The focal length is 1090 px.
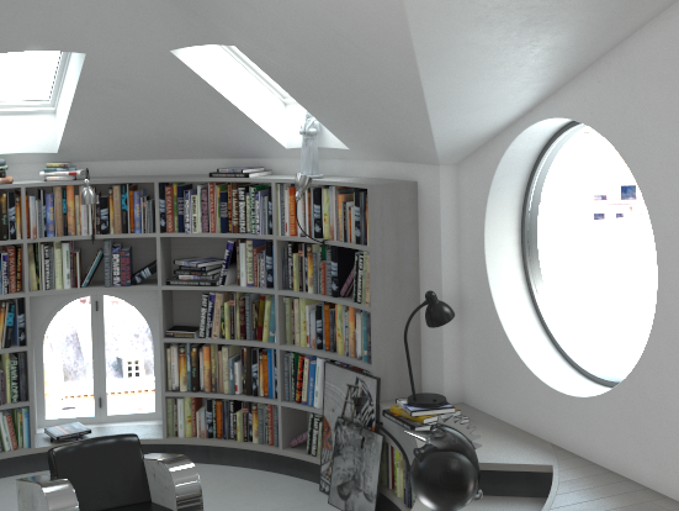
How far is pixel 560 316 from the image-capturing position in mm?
23772

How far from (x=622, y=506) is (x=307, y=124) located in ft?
10.8

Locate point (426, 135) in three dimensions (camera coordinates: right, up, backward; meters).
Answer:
(0.49, 0.68, -6.12)

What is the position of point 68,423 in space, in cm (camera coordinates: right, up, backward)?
(-201, -124, -820)

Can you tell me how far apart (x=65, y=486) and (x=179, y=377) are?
2.33m

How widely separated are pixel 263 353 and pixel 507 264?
6.59 feet

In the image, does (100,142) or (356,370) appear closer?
(356,370)

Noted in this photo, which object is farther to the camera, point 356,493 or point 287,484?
point 287,484

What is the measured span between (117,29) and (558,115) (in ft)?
8.92

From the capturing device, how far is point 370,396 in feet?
22.8

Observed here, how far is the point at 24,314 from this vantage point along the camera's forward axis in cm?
773

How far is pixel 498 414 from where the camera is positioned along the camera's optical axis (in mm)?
6570

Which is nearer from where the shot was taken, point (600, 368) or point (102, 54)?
point (102, 54)

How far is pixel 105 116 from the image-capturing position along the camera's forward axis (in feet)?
24.5

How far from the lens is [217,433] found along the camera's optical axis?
7.98 metres

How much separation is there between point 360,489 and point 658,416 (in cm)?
224

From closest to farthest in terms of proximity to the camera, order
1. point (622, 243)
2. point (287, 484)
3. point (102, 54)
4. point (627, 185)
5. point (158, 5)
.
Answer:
1. point (158, 5)
2. point (102, 54)
3. point (287, 484)
4. point (622, 243)
5. point (627, 185)

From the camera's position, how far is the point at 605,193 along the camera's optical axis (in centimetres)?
3318

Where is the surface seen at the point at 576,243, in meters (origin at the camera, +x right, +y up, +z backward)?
(5.09, 0.27, -23.82)

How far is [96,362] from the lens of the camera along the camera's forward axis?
328 inches

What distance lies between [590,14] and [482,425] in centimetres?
262

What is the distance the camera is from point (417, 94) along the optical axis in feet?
17.9

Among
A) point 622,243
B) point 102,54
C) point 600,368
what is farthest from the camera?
point 622,243
